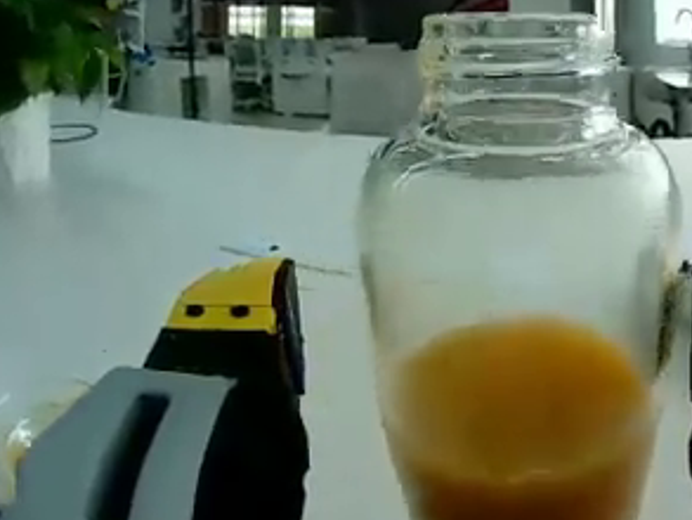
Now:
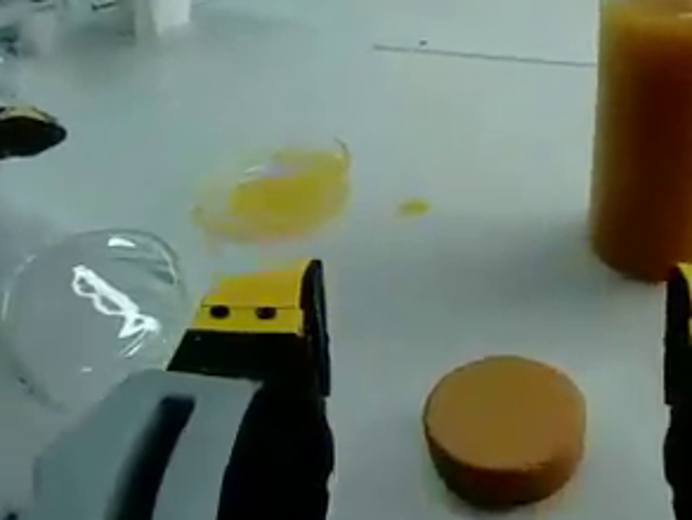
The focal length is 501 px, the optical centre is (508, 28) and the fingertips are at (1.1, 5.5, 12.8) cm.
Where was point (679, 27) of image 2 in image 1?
[516, 491]
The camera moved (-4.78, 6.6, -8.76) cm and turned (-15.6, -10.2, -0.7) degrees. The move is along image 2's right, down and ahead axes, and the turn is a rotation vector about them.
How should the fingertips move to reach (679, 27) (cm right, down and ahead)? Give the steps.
In image 1: (516, 491)
Lens distortion: too large to triangulate
Depth ≈ 17.4 cm
Right of the camera ≈ 6.2 cm
Down from the camera ≈ -0.1 cm
Offset = (right, down, depth) - fingertips = (6.2, -0.1, 17.4) - (1.1, 5.5, 12.8) = (5.1, -5.6, 4.6) cm
Between the fingers? no
